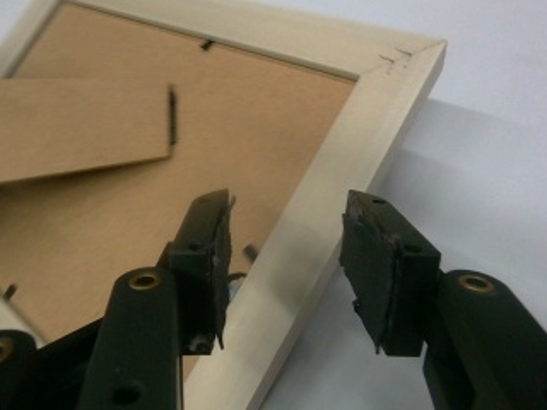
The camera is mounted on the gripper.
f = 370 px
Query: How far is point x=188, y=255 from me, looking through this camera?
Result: 7.2 centimetres.
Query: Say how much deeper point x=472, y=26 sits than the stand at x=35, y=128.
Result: 5.9 centimetres.
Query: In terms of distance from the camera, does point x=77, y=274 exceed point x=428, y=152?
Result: No.
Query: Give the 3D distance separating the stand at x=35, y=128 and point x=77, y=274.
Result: 6.6 centimetres.
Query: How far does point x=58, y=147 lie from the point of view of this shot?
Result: 15.4 centimetres.
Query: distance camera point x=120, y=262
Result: 14.2 centimetres.
